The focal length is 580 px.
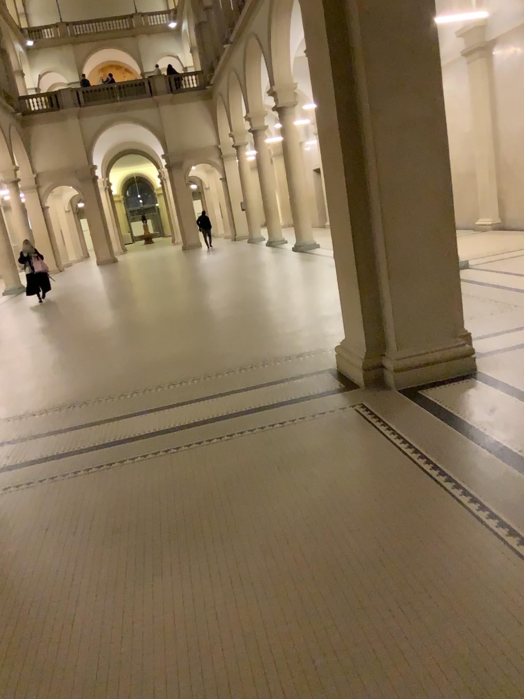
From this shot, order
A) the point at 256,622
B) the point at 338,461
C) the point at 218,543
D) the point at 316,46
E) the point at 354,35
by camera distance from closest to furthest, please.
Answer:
the point at 256,622 < the point at 218,543 < the point at 338,461 < the point at 354,35 < the point at 316,46

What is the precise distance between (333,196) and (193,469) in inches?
92.9

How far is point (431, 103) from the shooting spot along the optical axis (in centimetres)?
438

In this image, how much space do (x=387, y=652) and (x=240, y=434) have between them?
2.37 m

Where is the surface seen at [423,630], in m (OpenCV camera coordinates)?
(0.59, 1.05, 2.11)

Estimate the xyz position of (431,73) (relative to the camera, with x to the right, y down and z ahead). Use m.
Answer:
(1.26, -1.99, 4.29)

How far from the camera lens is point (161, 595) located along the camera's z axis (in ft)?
8.44

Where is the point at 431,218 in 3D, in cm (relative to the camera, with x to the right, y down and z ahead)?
(132, -96, 450)

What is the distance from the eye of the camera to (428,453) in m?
3.45

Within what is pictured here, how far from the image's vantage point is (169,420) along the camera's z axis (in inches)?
187

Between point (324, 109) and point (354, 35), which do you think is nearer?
point (354, 35)

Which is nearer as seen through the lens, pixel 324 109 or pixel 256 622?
pixel 256 622

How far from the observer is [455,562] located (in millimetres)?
2441

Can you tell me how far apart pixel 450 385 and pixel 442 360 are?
253 millimetres

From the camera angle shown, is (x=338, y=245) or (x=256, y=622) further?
(x=338, y=245)

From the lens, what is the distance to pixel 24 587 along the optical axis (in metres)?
2.81

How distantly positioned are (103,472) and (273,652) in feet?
7.23

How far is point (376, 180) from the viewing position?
4.39 meters

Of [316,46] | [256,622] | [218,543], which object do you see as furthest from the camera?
[316,46]

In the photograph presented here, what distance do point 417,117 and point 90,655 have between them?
157 inches

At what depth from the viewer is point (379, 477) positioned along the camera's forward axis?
3279 mm

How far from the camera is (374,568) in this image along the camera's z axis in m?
2.51

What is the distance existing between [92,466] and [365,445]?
1926 millimetres
